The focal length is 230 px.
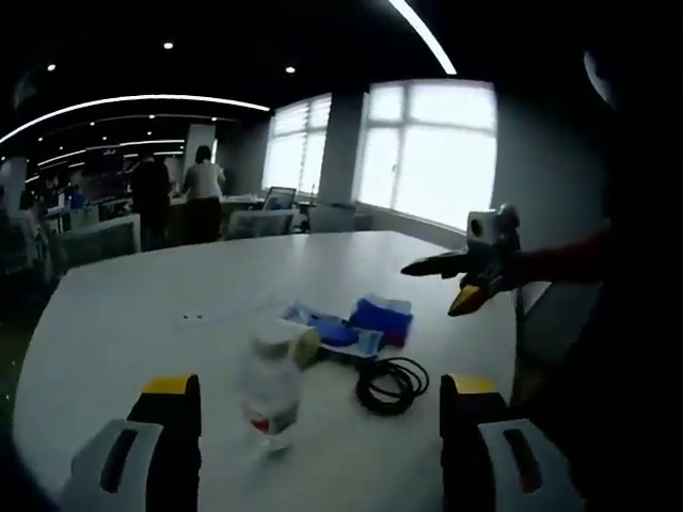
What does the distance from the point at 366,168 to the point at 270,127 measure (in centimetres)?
260.0

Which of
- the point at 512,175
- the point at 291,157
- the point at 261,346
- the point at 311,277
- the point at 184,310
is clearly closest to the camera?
the point at 261,346

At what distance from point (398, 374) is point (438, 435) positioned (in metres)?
0.135

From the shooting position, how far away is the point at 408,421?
0.864 ft

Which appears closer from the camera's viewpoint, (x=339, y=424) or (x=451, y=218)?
(x=339, y=424)

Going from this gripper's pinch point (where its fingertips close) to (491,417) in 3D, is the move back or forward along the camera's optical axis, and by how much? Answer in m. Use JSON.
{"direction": "back", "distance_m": 0.071}

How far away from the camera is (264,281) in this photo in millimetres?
643

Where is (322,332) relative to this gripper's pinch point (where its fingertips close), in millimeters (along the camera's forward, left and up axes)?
(295, 17, -69)

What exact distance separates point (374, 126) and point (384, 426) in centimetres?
310.1

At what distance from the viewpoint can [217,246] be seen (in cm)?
88.2

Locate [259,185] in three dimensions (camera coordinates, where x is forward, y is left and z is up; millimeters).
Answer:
(4440, 1569, 1803)

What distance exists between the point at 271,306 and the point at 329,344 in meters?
0.190

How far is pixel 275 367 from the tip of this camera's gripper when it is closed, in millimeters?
71

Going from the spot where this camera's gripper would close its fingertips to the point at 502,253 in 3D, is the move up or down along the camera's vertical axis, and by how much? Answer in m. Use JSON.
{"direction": "up", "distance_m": 0.072}

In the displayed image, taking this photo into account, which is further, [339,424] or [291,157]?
[291,157]

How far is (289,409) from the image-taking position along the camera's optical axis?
178mm

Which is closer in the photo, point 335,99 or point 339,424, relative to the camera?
point 339,424

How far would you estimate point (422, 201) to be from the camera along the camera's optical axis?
2290mm

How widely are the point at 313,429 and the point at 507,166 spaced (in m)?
2.312

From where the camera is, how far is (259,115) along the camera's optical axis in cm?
404.1

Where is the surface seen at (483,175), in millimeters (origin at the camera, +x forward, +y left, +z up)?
(1708, -1465, 915)

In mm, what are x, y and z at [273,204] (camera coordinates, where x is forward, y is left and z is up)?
(2068, 572, 626)

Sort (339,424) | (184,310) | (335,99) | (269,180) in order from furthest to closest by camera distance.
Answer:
(269,180)
(335,99)
(184,310)
(339,424)

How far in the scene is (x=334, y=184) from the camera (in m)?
3.030

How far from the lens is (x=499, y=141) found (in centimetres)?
142.8

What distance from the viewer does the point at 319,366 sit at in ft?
1.191

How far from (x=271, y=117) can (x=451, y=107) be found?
11.767 feet
